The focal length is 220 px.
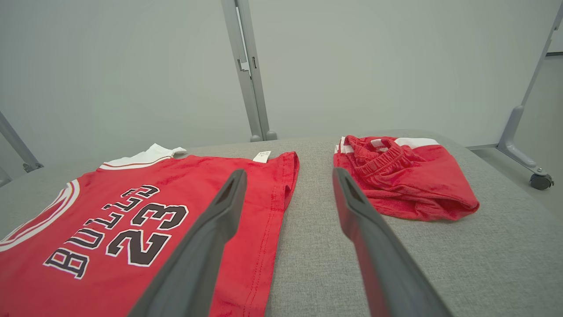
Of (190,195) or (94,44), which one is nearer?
(190,195)

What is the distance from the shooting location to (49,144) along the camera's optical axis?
826mm

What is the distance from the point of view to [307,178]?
330 mm

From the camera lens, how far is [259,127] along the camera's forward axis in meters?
0.79

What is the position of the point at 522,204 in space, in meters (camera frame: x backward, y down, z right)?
(-0.257, 0.059, 0.306)

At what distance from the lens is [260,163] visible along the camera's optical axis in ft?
1.20

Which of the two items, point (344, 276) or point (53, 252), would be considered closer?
point (344, 276)

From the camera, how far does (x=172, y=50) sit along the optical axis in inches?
25.66

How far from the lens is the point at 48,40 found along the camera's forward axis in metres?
0.63

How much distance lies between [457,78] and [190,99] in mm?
895

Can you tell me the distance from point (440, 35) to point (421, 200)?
0.66 metres

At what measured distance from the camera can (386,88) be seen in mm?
718

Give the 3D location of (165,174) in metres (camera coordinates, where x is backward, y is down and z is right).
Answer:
(-0.372, 0.028, -0.199)

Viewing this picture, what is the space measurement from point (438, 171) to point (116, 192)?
1.553 ft

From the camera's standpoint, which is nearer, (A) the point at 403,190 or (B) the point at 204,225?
(B) the point at 204,225

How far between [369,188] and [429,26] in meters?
0.64

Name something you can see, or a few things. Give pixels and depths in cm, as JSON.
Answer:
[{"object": "posts", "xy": [249, 79], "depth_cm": 70.0}]

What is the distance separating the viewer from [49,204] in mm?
355
